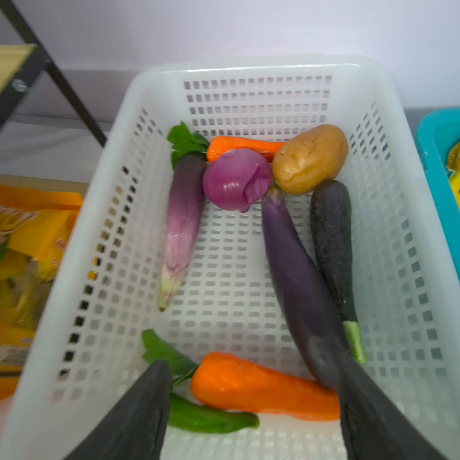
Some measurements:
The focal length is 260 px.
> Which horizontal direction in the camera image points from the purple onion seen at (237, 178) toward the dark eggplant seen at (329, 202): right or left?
right
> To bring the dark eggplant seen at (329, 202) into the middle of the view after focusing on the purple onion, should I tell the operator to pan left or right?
right
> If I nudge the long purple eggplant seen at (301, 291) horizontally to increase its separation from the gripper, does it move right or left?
right
